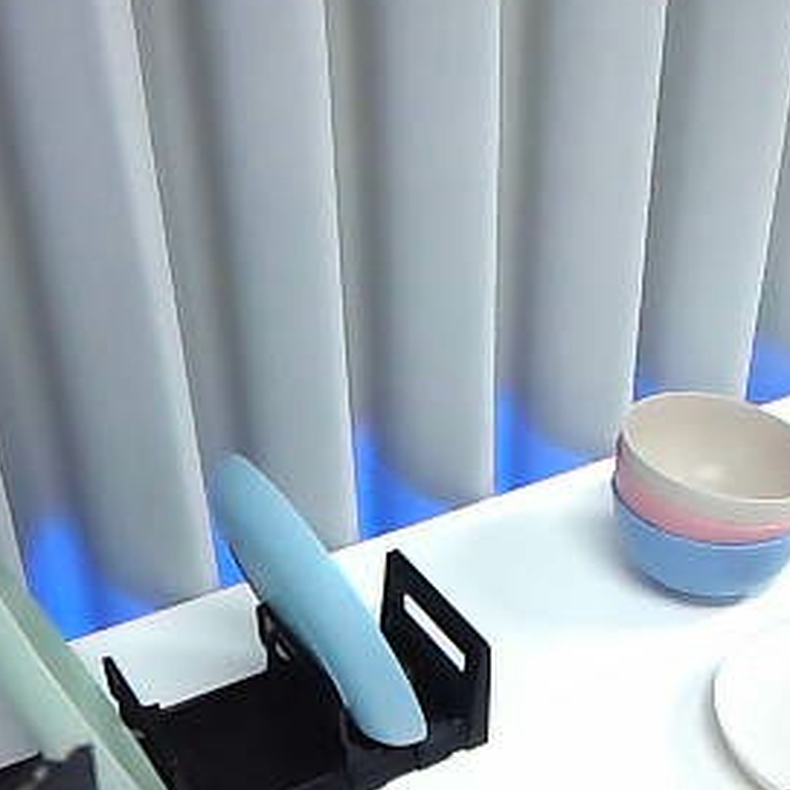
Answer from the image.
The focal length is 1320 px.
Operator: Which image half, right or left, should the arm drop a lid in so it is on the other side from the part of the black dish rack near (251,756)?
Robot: right
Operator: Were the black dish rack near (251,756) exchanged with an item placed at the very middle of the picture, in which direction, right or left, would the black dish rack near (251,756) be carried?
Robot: right
